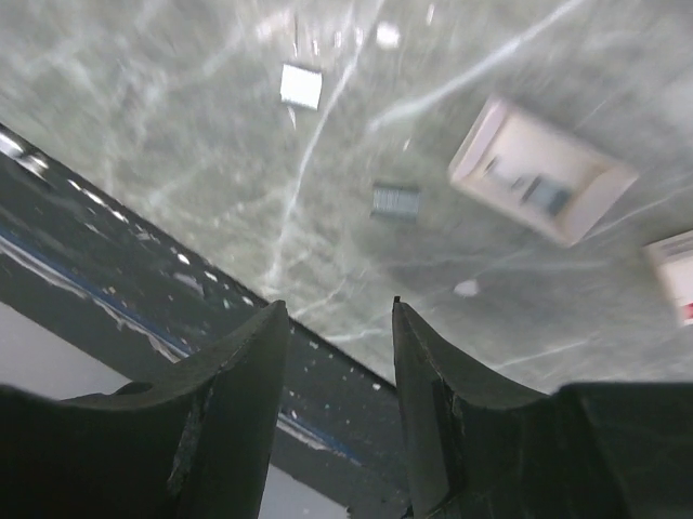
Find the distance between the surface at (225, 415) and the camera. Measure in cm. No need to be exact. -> 8
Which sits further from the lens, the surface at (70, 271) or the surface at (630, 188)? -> surface at (70, 271)
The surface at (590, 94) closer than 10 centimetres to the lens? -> no
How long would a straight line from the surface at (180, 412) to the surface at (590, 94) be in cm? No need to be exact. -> 15
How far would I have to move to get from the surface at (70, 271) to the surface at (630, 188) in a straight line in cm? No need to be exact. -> 27
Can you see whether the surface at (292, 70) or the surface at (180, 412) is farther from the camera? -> surface at (292, 70)
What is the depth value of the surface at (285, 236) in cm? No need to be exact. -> 20
